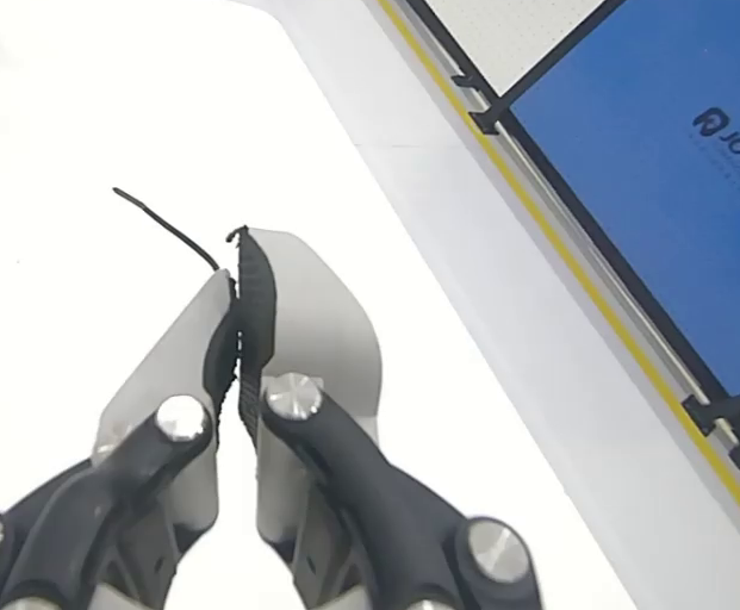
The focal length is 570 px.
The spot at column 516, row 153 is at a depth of 2.49 meters.
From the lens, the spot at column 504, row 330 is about 1.82 meters away.
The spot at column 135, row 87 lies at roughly 0.43 meters from the camera.
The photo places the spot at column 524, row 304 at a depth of 1.96 meters.
